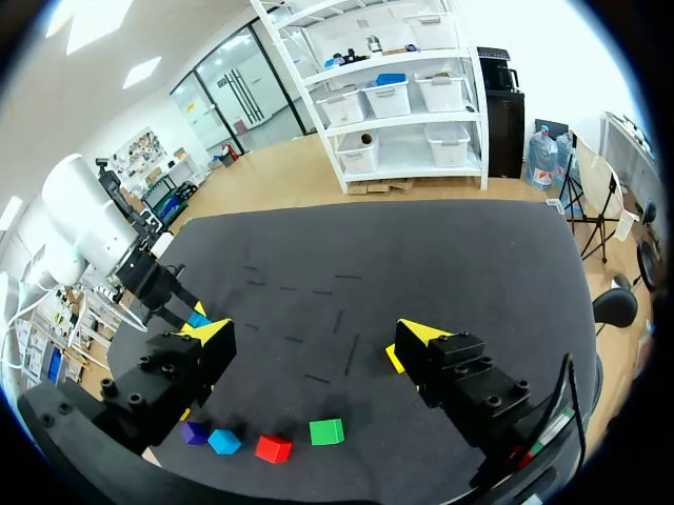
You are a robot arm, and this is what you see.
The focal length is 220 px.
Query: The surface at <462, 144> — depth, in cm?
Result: I'd estimate 114.0cm.
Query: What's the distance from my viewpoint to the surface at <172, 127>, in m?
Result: The camera is 3.513m from the surface at <172, 127>.
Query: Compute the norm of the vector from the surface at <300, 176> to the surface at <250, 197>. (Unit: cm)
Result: I get 68.9cm.
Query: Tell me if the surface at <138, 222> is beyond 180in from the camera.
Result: No
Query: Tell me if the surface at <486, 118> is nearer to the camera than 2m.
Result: Yes
